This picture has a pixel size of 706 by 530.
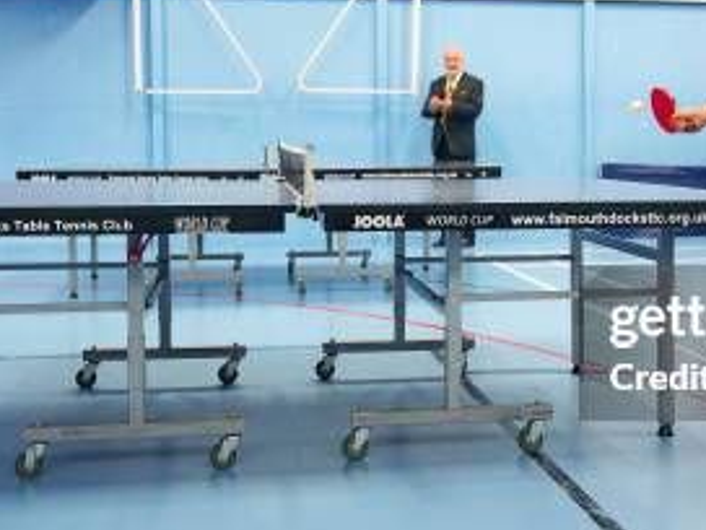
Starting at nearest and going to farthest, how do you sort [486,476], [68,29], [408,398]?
[486,476], [408,398], [68,29]

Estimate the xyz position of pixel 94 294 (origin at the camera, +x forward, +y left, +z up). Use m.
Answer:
(6.29, 1.70, -0.18)

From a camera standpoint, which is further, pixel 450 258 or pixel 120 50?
pixel 120 50

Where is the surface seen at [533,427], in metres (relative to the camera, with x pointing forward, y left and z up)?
(2.88, -0.57, -0.50)

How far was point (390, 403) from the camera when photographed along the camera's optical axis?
3466mm

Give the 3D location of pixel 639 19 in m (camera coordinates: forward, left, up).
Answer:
(8.94, -2.95, 2.52)

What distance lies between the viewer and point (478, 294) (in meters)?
2.79

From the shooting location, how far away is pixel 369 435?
302 centimetres

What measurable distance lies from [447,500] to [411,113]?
6739 millimetres

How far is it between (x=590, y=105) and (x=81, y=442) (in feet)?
23.3

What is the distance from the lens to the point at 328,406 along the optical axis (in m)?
3.46

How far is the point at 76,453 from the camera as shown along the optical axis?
3.03 metres

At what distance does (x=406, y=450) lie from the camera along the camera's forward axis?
2.95 metres

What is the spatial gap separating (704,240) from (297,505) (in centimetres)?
741

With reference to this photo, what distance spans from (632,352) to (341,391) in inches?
54.8

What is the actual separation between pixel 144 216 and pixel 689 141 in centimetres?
805

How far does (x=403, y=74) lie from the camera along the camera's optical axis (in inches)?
348

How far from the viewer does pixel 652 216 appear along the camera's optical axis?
8.54 ft

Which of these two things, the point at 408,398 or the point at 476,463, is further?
the point at 408,398

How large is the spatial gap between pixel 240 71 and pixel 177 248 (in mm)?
1811

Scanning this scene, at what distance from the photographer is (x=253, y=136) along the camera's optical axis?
8901mm

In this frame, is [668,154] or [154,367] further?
[668,154]

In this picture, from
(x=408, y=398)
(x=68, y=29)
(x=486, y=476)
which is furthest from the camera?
(x=68, y=29)
